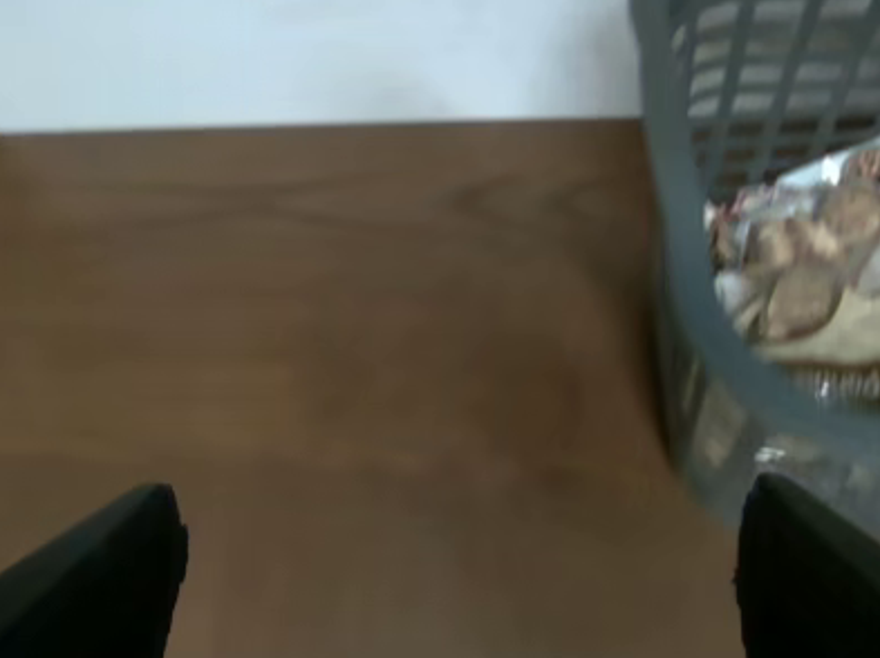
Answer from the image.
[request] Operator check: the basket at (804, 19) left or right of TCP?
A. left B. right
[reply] B.
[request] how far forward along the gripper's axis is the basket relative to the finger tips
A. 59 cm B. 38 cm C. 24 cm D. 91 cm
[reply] B.
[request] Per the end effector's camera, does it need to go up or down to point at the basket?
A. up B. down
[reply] A.
